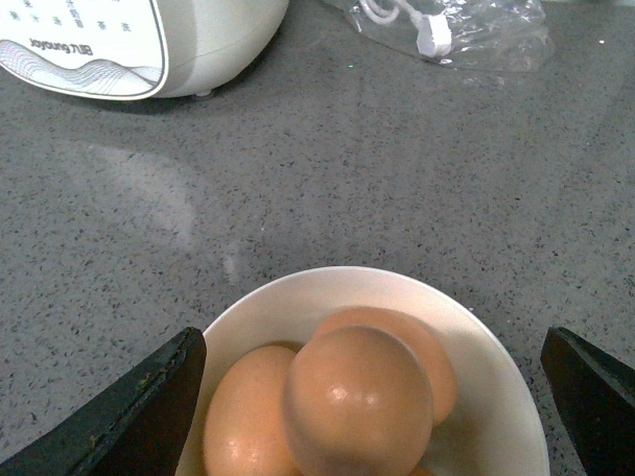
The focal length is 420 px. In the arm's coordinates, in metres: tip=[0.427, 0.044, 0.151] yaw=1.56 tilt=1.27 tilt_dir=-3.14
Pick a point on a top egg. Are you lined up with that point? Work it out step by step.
Top egg: at (357, 407)
Going straight down, the gripper lands at: (363, 339)
Error right in the picture: about -0.002 m
Error up in the picture: about -0.015 m
Picture right, in the arm's axes = (cos(yaw), sin(yaw)) = (cos(1.56), sin(1.56)) = (0.011, 1.000)
Picture up, in the arm's axes = (-sin(yaw), cos(yaw)) = (-1.000, 0.011)
Move = error right * picture right + error up * picture up = -0.002 * (0.011, 1.000) + (-0.015) * (-1.000, 0.011) = (0.015, -0.002) m
New position = tip + move = (0.427, 0.044) + (0.015, -0.002) = (0.442, 0.042) m
Distance to move = sqrt(0.015^2 + (-0.002)^2) = 0.015 m
Lined up (within 0.02 m)? 0.015 < 0.02, so yes
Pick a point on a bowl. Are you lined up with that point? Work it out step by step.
Bowl: at (488, 367)
Going straight down, the gripper lands at: (363, 339)
Error right in the picture: about 0.044 m
Error up in the picture: about 0.013 m (measured parallel to the ground, though from here the point appears below the landing spot)
Picture right, in the arm's axes = (cos(yaw), sin(yaw)) = (cos(1.56), sin(1.56)) = (0.011, 1.000)
Picture up, in the arm's axes = (-sin(yaw), cos(yaw)) = (-1.000, 0.011)
Move = error right * picture right + error up * picture up = 0.044 * (0.011, 1.000) + 0.013 * (-1.000, 0.011) = (-0.013, 0.044) m
New position = tip + move = (0.427, 0.044) + (-0.013, 0.044) = (0.414, 0.088) m
Distance to move = sqrt((-0.013)^2 + 0.044^2) = 0.046 m
Lined up (within 0.02 m)? 0.046 >= 0.02, so no
